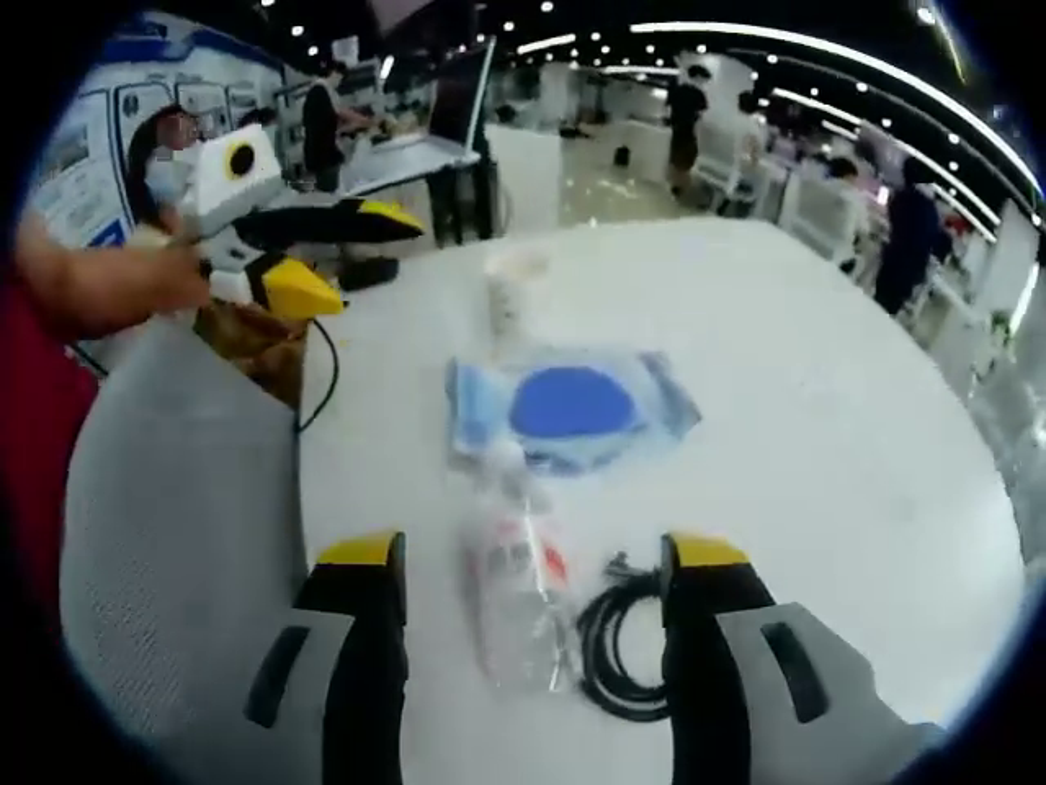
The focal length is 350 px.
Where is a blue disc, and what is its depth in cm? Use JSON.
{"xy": [564, 401], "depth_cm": 31.6}
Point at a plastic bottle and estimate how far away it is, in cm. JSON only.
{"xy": [528, 633], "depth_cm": 15.3}
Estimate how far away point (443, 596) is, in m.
0.207
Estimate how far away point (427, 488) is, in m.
0.266
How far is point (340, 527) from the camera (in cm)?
23.5
